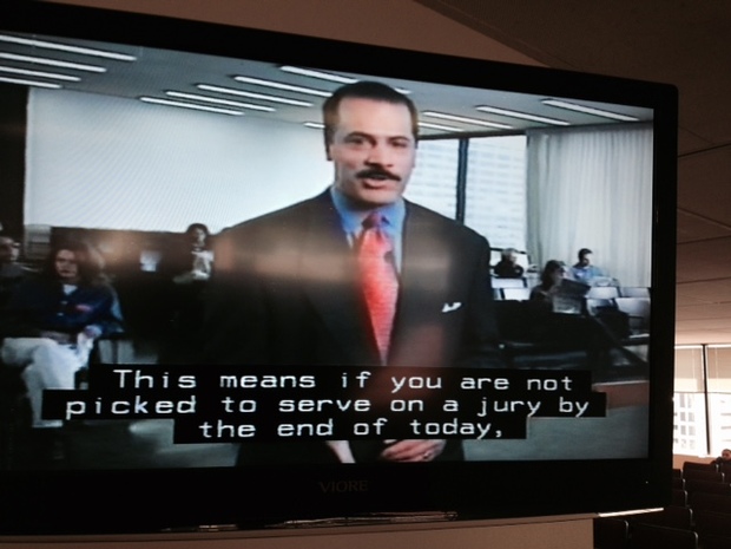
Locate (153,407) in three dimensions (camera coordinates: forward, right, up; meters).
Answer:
(1.30, -0.39, -0.24)

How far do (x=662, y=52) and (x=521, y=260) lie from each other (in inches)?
56.4

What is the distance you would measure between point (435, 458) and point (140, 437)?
579 millimetres

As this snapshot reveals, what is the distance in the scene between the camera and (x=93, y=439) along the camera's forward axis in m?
1.28

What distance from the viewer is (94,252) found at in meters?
1.29

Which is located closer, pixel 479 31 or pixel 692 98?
pixel 479 31

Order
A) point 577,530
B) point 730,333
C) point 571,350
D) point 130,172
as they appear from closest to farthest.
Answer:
point 130,172 → point 571,350 → point 577,530 → point 730,333

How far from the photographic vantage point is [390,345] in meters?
1.43

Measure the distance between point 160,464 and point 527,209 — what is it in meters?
0.91

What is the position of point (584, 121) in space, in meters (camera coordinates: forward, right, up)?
(1.62, 0.50, 0.35)

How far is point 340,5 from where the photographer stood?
1.86 m

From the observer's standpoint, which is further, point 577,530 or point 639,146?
point 577,530

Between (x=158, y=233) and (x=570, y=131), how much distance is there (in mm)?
924

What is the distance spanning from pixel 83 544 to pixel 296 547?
48cm

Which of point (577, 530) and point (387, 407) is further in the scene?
point (577, 530)

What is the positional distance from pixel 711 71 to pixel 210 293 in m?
2.24

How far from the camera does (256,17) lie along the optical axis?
1762mm

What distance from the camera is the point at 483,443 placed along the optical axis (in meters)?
1.49

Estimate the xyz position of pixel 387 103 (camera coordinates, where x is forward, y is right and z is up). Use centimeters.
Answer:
(149, 5, 36)

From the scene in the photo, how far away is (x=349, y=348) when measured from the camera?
1413mm

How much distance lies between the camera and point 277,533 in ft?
5.50

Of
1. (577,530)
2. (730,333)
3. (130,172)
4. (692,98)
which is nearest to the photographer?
(130,172)

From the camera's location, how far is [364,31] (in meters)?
1.89
